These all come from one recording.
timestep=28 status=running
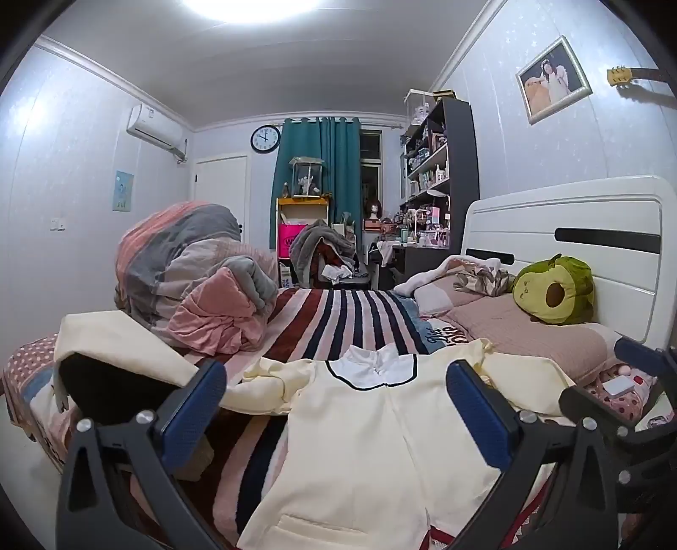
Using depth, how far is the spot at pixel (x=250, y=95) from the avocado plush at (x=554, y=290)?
11.6 ft
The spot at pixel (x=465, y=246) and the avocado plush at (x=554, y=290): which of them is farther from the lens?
The spot at pixel (x=465, y=246)
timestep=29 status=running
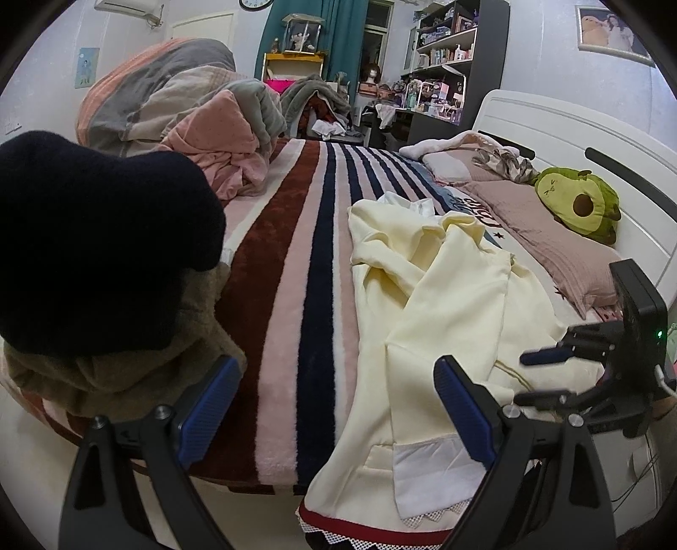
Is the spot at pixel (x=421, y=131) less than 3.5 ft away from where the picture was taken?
No
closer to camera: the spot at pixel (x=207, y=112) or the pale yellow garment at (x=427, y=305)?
The pale yellow garment at (x=427, y=305)
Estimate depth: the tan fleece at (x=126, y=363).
0.4 ft
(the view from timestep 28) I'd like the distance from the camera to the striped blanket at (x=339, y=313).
3.8 ft
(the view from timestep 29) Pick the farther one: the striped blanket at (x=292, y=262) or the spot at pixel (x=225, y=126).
The spot at pixel (x=225, y=126)
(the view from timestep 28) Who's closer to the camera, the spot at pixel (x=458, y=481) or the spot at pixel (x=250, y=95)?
The spot at pixel (x=458, y=481)
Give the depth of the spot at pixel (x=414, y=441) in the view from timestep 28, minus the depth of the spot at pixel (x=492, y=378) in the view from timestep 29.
0.4 ft
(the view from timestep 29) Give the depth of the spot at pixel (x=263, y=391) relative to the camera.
0.7 ft
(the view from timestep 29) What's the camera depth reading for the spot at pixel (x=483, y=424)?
0.2 ft
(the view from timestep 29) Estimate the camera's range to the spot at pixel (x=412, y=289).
1.0 ft
